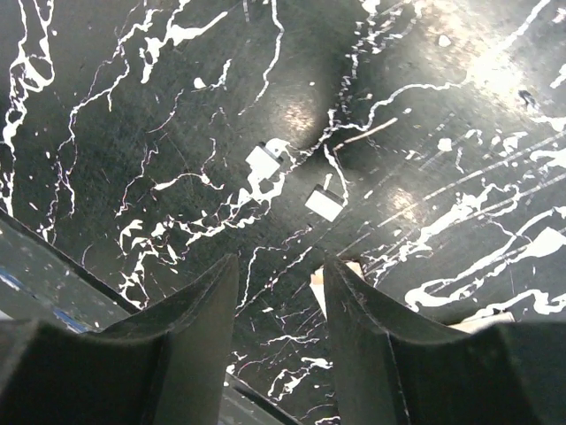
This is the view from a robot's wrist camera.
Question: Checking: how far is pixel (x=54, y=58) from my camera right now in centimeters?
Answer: 20.8 cm.

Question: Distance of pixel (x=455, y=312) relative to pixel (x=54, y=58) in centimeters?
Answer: 24.9 cm.

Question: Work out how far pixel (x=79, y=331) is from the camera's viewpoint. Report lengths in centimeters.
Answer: 7.1 cm.

